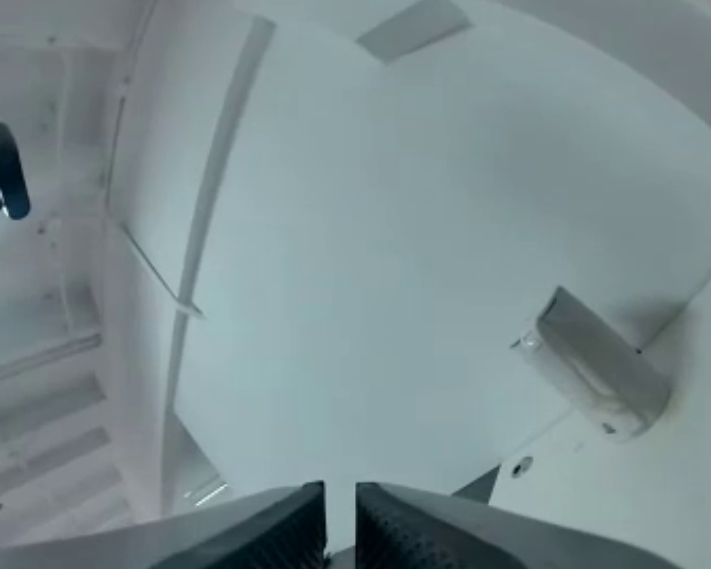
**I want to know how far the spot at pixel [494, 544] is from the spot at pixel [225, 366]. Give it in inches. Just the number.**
57.2

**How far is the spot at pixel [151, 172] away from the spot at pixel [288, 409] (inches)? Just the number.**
48.0

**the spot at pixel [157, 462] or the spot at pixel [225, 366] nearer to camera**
spot at pixel [225, 366]

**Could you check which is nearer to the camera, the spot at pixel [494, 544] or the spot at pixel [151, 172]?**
spot at pixel [494, 544]

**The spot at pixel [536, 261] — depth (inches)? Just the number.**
24.6

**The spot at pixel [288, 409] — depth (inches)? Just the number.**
44.9

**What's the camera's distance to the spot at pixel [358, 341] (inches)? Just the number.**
35.7

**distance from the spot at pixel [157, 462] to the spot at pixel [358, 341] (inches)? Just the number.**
96.3

